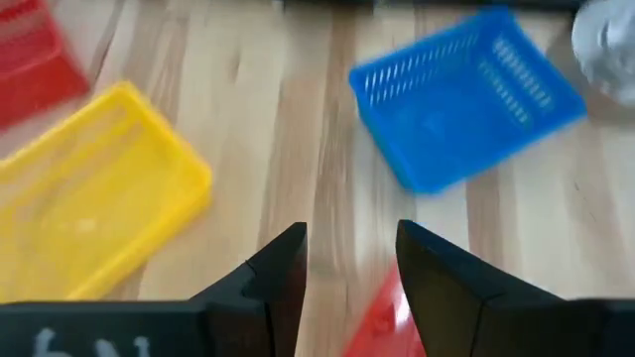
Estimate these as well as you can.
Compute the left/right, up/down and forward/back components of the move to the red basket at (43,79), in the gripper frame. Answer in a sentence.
Using the gripper's own axes, the move from the fingertips to the red basket at (43,79) is 0.240 metres to the left, 0.041 metres up and 0.182 metres forward.
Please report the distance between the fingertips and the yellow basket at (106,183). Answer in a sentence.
The gap between the jaw tips and the yellow basket at (106,183) is about 0.251 metres.
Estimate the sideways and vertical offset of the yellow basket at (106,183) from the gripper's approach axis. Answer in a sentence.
To line the gripper up with the yellow basket at (106,183) in its own frame, it should move 0.191 metres to the left and 0.043 metres down.
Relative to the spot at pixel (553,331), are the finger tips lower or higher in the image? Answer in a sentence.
The finger tips are higher in the image.
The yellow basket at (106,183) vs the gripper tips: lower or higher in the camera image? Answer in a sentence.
The yellow basket at (106,183) is higher in the camera image.
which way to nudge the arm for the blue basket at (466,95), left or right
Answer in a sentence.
With the gripper as reference, the blue basket at (466,95) sits to the right.
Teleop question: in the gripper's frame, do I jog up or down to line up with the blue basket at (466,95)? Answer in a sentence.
To aim directly at the blue basket at (466,95), the end effector must shift, in its own frame, up.
